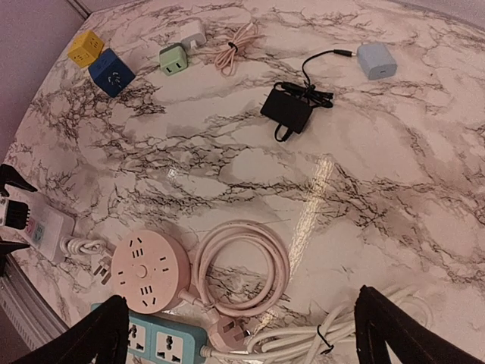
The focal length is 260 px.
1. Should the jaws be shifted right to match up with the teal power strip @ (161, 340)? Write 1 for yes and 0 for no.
0
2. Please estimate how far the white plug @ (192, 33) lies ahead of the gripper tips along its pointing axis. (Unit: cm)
39.1
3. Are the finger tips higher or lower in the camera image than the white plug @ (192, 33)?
lower
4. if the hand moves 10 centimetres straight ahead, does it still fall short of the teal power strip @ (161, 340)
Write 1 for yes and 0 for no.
0
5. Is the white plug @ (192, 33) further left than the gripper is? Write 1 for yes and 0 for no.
1
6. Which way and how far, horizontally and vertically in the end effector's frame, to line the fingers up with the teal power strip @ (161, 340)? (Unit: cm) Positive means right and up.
-8.4, -17.8
